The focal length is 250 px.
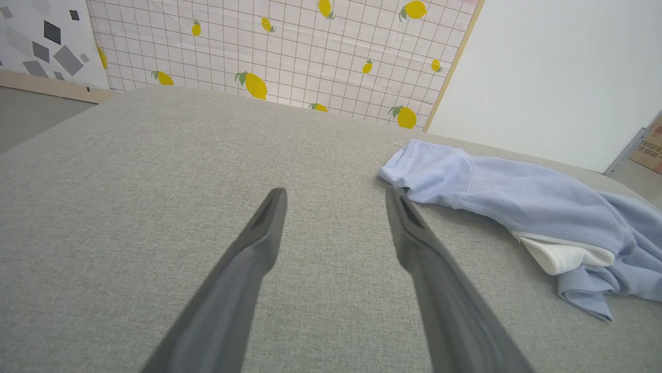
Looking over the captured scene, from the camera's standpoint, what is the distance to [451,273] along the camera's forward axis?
0.064 meters

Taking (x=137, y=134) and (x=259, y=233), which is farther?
(x=137, y=134)

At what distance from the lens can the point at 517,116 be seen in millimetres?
1145

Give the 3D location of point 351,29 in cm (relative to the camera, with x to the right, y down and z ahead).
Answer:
(7.1, -48.4, 81.9)

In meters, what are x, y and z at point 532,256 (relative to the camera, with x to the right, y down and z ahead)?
(0.197, 0.076, 0.239)

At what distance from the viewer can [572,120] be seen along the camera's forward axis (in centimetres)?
114.8

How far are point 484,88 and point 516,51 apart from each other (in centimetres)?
17.2

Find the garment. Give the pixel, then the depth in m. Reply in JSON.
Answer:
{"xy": [517, 197], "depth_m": 0.250}

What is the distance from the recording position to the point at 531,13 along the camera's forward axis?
0.903 metres

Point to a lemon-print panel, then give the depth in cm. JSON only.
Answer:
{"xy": [289, 57], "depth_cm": 87.3}

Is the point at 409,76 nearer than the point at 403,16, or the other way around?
the point at 403,16

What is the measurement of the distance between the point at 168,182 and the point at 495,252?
329mm

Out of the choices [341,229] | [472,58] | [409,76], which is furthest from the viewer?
[472,58]

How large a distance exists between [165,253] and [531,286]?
0.317 meters

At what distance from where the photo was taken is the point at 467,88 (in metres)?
1.079

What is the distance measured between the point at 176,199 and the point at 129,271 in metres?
0.071

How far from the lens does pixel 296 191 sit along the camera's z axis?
10.25 inches

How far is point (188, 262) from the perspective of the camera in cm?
18.6

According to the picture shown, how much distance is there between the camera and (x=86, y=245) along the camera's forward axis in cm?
18.1

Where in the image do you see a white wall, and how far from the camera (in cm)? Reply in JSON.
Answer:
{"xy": [563, 73], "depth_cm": 102.5}
